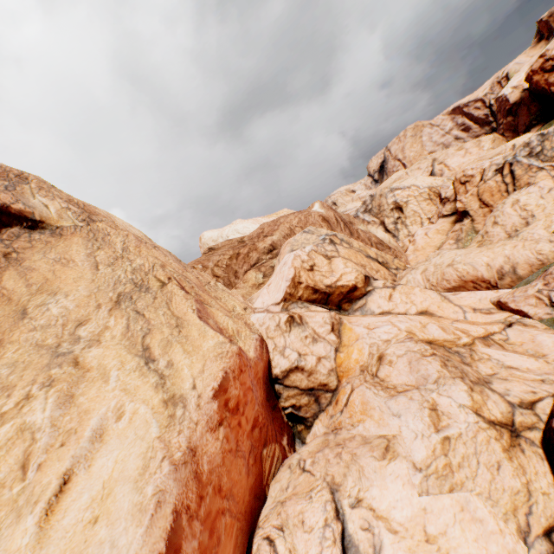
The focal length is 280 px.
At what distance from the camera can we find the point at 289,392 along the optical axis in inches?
481

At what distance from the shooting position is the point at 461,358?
9.67m

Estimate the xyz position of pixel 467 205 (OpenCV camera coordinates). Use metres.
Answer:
(21.16, -7.95, 30.84)

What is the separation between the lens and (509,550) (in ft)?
19.6

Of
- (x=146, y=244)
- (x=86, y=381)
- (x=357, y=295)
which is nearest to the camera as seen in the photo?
(x=86, y=381)

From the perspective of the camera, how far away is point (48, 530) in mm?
4383

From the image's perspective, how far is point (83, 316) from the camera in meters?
8.70

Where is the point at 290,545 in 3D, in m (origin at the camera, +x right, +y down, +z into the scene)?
(0.34, 6.86, 7.07)

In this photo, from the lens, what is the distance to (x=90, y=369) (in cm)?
702

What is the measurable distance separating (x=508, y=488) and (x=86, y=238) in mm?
16393

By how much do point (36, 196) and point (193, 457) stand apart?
1457cm

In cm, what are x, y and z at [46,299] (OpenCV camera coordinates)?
(-744, 71, 894)

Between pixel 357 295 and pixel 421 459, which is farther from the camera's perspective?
pixel 357 295

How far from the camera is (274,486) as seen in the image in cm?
915

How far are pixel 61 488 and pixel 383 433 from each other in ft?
26.0

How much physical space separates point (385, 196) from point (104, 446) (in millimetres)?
52791

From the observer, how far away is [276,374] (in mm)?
12180

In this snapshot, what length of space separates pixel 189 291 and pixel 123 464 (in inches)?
267

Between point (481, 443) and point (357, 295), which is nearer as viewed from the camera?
point (481, 443)

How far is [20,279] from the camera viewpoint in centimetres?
973

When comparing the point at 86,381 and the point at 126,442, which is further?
the point at 86,381

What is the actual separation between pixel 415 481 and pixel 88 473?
750cm

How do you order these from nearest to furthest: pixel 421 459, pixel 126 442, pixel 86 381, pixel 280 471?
pixel 126 442
pixel 86 381
pixel 421 459
pixel 280 471
